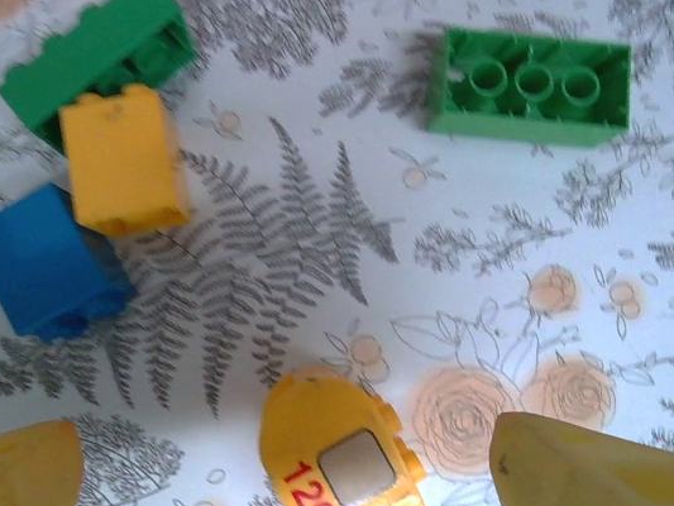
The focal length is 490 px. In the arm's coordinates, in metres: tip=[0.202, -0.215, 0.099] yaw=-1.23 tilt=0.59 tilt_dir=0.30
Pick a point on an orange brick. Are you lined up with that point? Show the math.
Orange brick: pixel (123, 161)
Spot straight below the gripper: (279, 401)
Error right in the image: about -0.049 m
Error up in the image: about 0.075 m
Image right, in the arm's axes = (cos(yaw), sin(yaw)) = (cos(-1.23), sin(-1.23)) = (0.334, -0.942)
Image up, in the arm's axes = (-sin(yaw), cos(yaw)) = (0.942, 0.334)
Move = error right * image right + error up * image up = -0.049 * (0.334, -0.942) + 0.075 * (0.942, 0.334) = (0.054, 0.071) m
Target = tip + move = (0.202, -0.215) + (0.054, 0.071) = (0.256, -0.144) m
Distance to move = sqrt(0.054^2 + 0.071^2) = 0.089 m
Lined up (within 0.02 m)? 0.089 >= 0.02, so no
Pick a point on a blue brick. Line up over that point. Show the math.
Blue brick: pixel (46, 262)
Spot straight below the gripper: (279, 401)
Error right in the image: about -0.072 m
Error up in the image: about 0.042 m
Image right, in the arm's axes = (cos(yaw), sin(yaw)) = (cos(-1.23), sin(-1.23)) = (0.334, -0.942)
Image up, in the arm's axes = (-sin(yaw), cos(yaw)) = (0.942, 0.334)
Move = error right * image right + error up * image up = -0.072 * (0.334, -0.942) + 0.042 * (0.942, 0.334) = (0.016, 0.082) m
Target = tip + move = (0.202, -0.215) + (0.016, 0.082) = (0.218, -0.133) m
Distance to move = sqrt(0.016^2 + 0.082^2) = 0.084 m
Already lined up (within 0.02 m)? 0.084 >= 0.02, so no
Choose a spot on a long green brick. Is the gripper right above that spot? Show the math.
Long green brick: pixel (527, 84)
Spot straight below the gripper: (279, 401)
Error right in the image: about 0.090 m
Error up in the image: about 0.107 m
Image right, in the arm's axes = (cos(yaw), sin(yaw)) = (cos(-1.23), sin(-1.23)) = (0.334, -0.942)
Image up, in the arm's axes = (-sin(yaw), cos(yaw)) = (0.942, 0.334)
Move = error right * image right + error up * image up = 0.090 * (0.334, -0.942) + 0.107 * (0.942, 0.334) = (0.131, -0.049) m
Target = tip + move = (0.202, -0.215) + (0.131, -0.049) = (0.333, -0.264) m
Distance to move = sqrt(0.131^2 + (-0.049)^2) = 0.140 m
Lined up (within 0.02 m)? 0.140 >= 0.02, so no
